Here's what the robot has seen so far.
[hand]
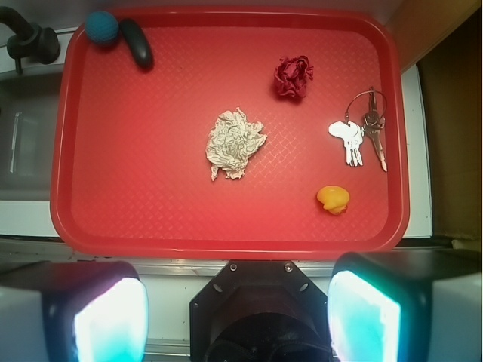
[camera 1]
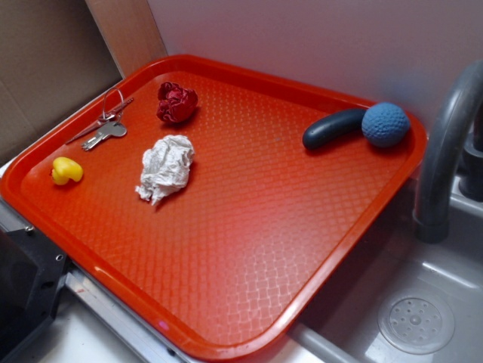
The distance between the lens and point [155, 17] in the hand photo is 30.4cm.
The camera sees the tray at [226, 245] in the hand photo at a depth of 28.3cm.
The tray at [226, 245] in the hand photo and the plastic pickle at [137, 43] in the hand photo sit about 26.5cm from each other.
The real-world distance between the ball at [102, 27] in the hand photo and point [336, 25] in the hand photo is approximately 29.5cm.
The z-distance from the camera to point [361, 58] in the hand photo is 30.9cm.
